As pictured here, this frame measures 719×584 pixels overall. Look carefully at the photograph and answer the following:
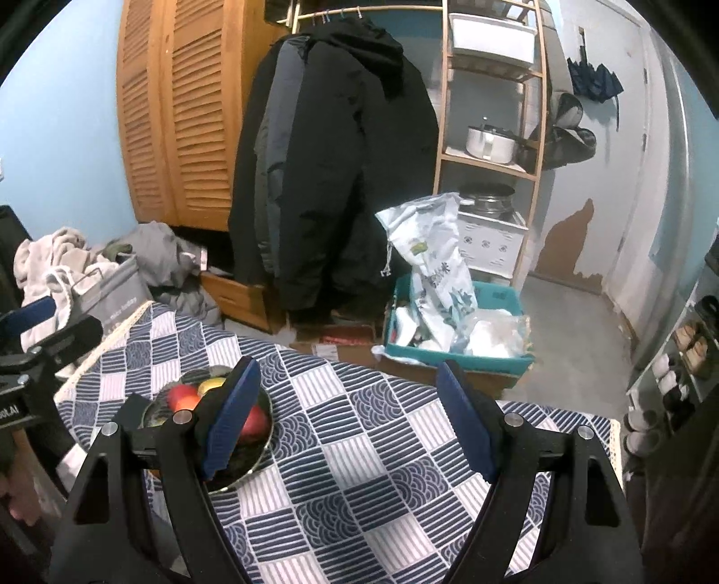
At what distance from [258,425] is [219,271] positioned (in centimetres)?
85.5

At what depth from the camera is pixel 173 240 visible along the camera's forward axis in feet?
2.79

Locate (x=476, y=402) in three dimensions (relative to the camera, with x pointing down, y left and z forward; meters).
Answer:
(0.037, -0.043, 0.080)

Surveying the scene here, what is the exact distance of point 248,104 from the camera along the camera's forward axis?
0.57 metres

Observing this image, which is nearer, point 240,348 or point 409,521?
point 409,521

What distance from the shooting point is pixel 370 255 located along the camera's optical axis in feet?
2.20

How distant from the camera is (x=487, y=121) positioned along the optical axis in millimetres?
759

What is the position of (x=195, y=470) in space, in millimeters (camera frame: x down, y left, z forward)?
(46, 39, 52)

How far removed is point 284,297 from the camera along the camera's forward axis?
2.296ft

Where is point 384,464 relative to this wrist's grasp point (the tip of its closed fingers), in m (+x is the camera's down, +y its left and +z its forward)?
(0.220, -0.054, 0.220)

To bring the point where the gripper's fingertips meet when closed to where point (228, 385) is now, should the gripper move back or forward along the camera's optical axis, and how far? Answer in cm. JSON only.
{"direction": "back", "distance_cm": 4.1}

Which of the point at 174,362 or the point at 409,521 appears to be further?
the point at 174,362

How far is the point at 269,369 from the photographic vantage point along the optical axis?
48.3 centimetres

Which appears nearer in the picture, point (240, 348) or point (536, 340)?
point (240, 348)

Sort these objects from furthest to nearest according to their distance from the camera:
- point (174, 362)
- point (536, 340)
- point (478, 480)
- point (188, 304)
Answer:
1. point (536, 340)
2. point (188, 304)
3. point (174, 362)
4. point (478, 480)

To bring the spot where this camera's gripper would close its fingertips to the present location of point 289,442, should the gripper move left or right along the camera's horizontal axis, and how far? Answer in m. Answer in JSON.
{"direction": "left", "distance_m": 0.087}

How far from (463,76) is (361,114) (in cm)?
54.1

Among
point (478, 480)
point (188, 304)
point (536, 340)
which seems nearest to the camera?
point (478, 480)

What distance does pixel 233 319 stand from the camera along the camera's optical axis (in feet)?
3.61

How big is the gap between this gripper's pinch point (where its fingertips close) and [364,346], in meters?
0.72

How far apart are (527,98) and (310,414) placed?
1121mm

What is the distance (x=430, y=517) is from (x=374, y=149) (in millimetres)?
689

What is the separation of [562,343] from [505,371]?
31.74 inches

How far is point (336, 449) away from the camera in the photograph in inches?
13.99

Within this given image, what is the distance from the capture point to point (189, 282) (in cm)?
96.9

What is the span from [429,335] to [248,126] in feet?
2.25

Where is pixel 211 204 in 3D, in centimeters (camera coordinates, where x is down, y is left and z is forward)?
(-28.1, 44.3, 79.8)
